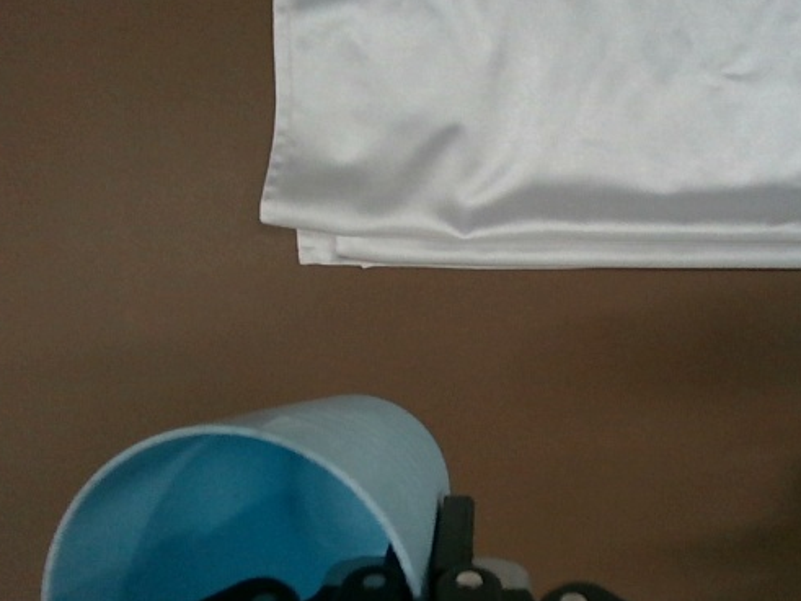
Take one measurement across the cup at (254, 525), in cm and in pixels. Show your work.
Physical span ≈ 8.0 cm
Endpoints: (52, 547), (436, 506)
Span in pixels = √((436 − 52)² + (547 − 506)²) = 386 px
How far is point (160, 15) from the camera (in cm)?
43.3
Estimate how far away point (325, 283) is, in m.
0.455
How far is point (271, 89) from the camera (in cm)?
43.6
